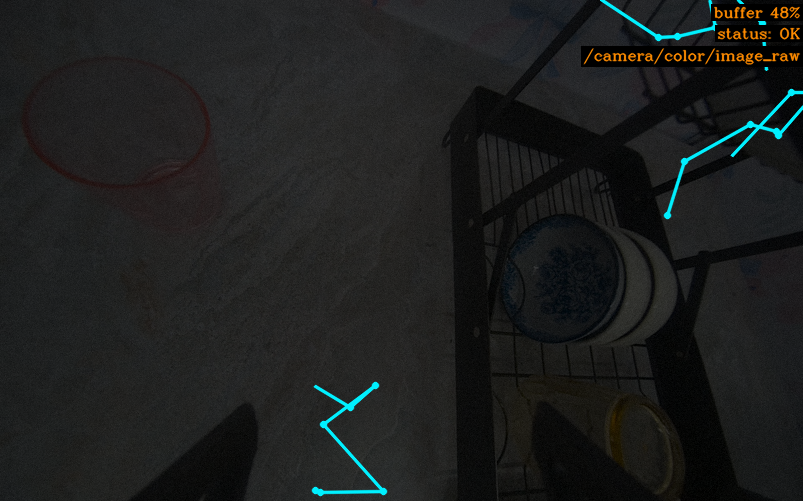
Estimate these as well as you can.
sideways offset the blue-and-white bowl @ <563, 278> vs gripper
right 0.184 m
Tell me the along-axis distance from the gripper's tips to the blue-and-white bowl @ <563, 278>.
0.196 m
